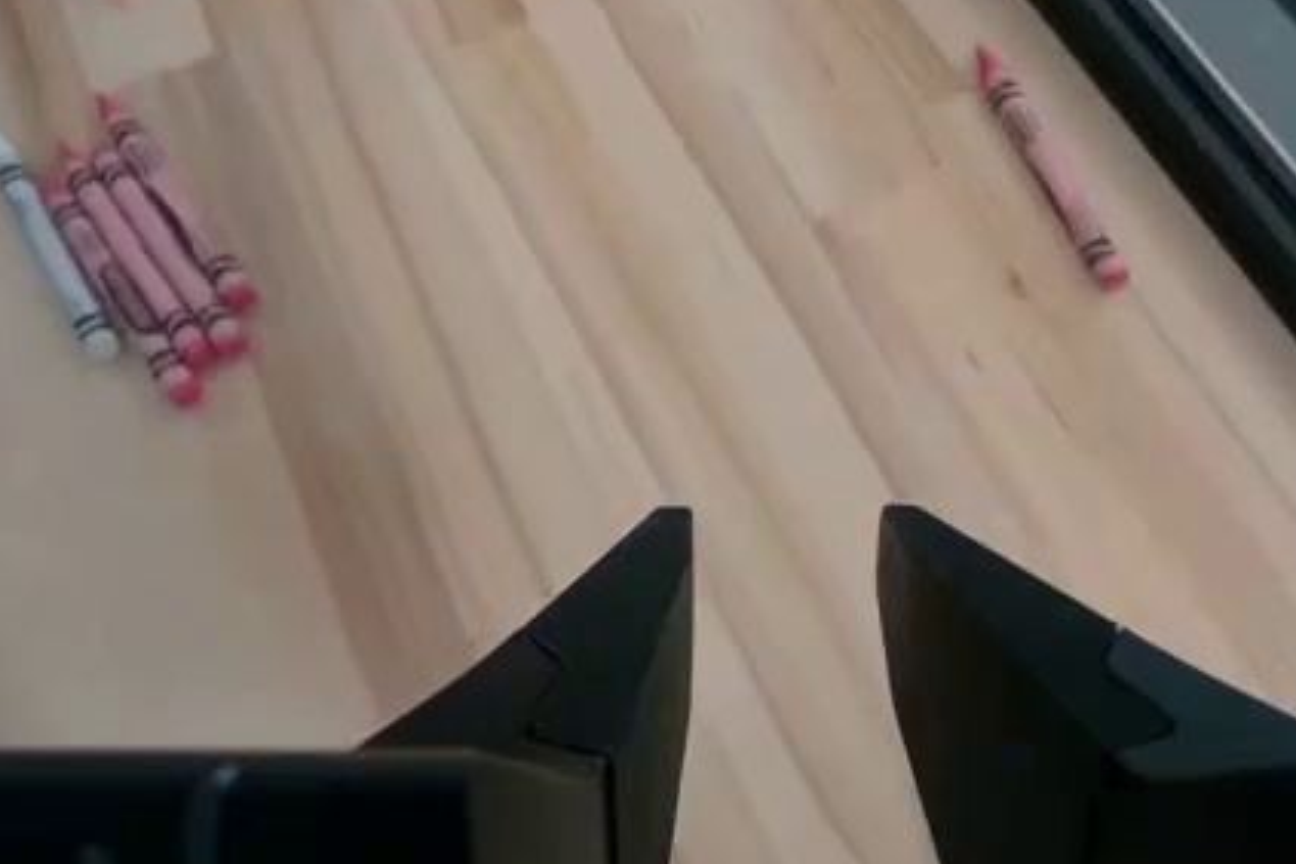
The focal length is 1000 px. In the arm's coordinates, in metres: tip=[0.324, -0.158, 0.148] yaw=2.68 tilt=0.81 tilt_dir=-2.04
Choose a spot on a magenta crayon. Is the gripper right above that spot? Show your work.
Magenta crayon: at (127, 130)
Spot straight below the gripper: (737, 713)
Offset right in the image ≈ -0.187 m
Offset up in the image ≈ 0.169 m
Image right, in the arm's axes = (cos(yaw), sin(yaw)) = (cos(2.68), sin(2.68)) = (-0.895, 0.445)
Image up, in the arm's axes = (-sin(yaw), cos(yaw)) = (-0.445, -0.895)
Move = offset right · image right + offset up · image up = -0.187 · (-0.895, 0.445) + 0.169 · (-0.445, -0.895) = (0.092, -0.234) m
Goal = tip + move = (0.324, -0.158) + (0.092, -0.234) = (0.416, -0.392) m
Length of the move = √(0.092² + (-0.234)²) = 0.251 m
Lined up (within 0.02 m)? 0.251 ≥ 0.02, so no
